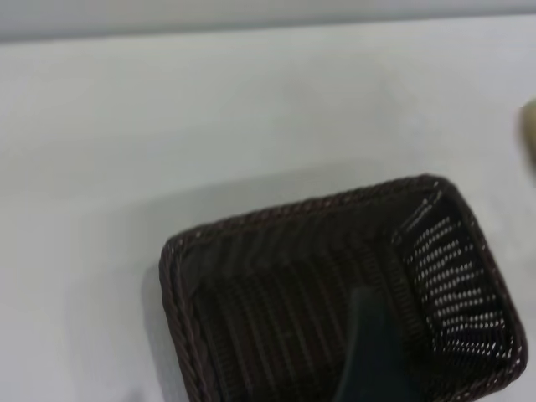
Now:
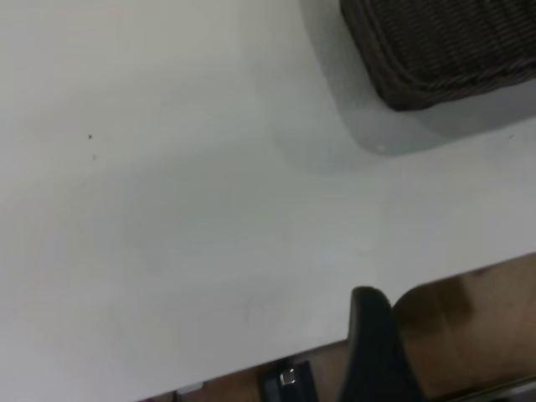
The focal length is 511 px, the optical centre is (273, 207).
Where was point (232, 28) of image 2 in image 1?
[57, 315]
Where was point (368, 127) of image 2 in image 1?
out of view
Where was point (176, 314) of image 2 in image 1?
out of view
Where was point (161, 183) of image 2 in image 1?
out of view
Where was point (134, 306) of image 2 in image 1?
out of view
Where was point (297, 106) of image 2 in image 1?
out of view
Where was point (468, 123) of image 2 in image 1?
out of view
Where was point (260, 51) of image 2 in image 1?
[86, 345]
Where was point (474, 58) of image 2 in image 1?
[304, 369]
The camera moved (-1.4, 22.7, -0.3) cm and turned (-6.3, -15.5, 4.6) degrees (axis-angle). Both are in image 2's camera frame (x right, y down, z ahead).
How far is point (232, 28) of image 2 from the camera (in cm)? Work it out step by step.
Match in image 1: (57, 315)
Lens distortion: small
Corrected for the turn = (57, 315) rotated by (6.3, 15.5, -4.6) degrees = (215, 262)
Disparity in y = 262 - 28 = 234 px
Pixels from centre = 262 - 207 = 55 px
Depth = (focal length × move down - pixels from centre × move ahead) / disparity = (511 × 22.7 - 55 × (-0.3)) / 234 = (11599.7 - (-16.5)) / 234 = 11616.2 / 234 = 49.6 cm
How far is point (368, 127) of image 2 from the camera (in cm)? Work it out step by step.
Match in image 1: out of view, so can't triangulate
Depth ≈ 46.9 cm
